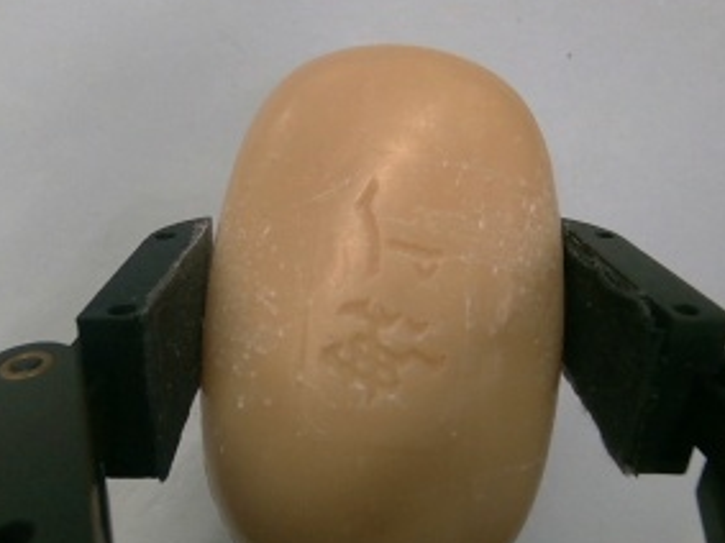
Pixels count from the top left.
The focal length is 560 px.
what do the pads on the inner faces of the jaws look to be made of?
Dark, rough foam or rubber-like material
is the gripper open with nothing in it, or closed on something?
It's closed on something, with a jaw pressed against each side.
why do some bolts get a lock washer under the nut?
It helps keep the nut from working loose under vibration.
Which of these two is further from the camera: pixel column 290, row 477, pixel column 610, row 193? Tell me briefly.
My answer is pixel column 610, row 193.
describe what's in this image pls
Two black gripper jaws are holding a smooth, rounded peach-coloured bar that looks like soap, with worn markings pressed into it, over a plain pale grey surface.
